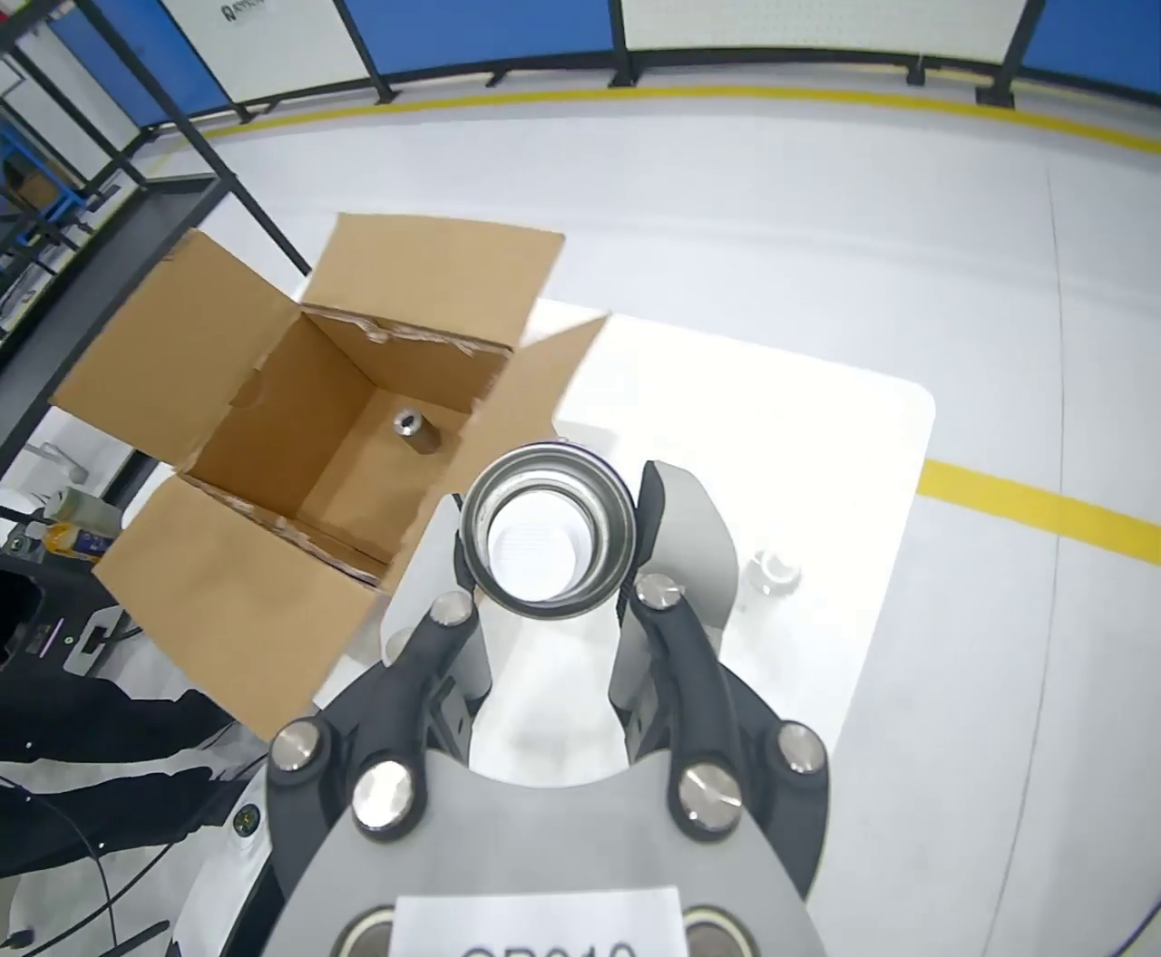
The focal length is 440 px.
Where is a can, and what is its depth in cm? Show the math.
Position in the image: (546, 519)
Endpoints: (460, 530), (636, 530)
Span in the image = 636 - 460 = 176 px
Real span ~ 4.5 cm
Depth = focal length * real span / span in the image = 440 * 4.5 / 176 = 11.2 cm
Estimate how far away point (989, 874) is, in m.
0.654
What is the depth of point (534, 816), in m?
0.056
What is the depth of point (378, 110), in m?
2.497
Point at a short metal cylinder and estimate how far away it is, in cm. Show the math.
Position in the image: (417, 430)
Endpoints: (397, 413), (438, 450)
Span in the image = sqrt((438 - 397)**2 + (450 - 413)**2) = 55 px
Real span ~ 6.5 cm
Depth = focal length * real span / span in the image = 440 * 6.5 / 55 = 52.0 cm
